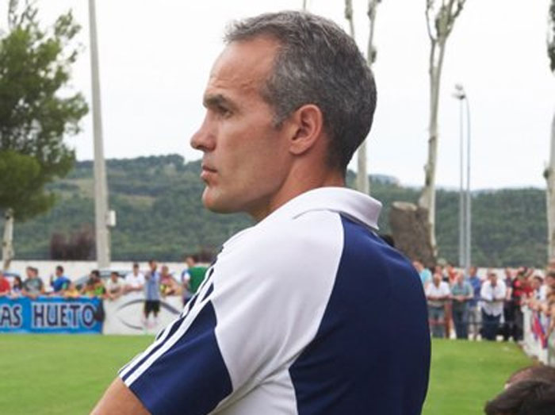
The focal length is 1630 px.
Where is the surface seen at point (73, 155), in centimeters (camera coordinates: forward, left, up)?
(5819, 731, 187)

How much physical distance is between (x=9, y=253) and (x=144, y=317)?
78.8 ft

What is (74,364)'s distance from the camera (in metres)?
27.1

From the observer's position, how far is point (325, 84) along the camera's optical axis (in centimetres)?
297

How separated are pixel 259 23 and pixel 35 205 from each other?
182 ft

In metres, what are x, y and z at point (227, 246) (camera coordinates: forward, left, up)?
(2.87, 0.09, -0.07)

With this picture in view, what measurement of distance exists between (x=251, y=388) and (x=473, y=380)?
21478 mm

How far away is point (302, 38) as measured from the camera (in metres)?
2.98

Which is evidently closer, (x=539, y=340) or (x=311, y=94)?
(x=311, y=94)

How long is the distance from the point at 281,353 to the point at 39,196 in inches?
2208

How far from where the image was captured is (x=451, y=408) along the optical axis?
18984 mm

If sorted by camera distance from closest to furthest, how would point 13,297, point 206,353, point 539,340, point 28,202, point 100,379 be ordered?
point 206,353 → point 100,379 → point 539,340 → point 13,297 → point 28,202

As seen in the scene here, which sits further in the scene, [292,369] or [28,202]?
[28,202]

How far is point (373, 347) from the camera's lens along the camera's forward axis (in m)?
2.84

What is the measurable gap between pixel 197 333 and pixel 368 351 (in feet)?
1.01

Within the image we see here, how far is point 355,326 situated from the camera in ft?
9.23

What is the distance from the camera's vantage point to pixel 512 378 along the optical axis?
18.1ft

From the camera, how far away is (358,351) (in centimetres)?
282

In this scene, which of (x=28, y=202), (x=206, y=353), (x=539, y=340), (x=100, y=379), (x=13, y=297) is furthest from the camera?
(x=28, y=202)

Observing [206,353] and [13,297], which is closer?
[206,353]

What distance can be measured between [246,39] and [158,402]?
719 mm

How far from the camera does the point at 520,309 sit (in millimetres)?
36625

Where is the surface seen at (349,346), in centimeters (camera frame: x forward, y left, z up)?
(281, -12, -24)
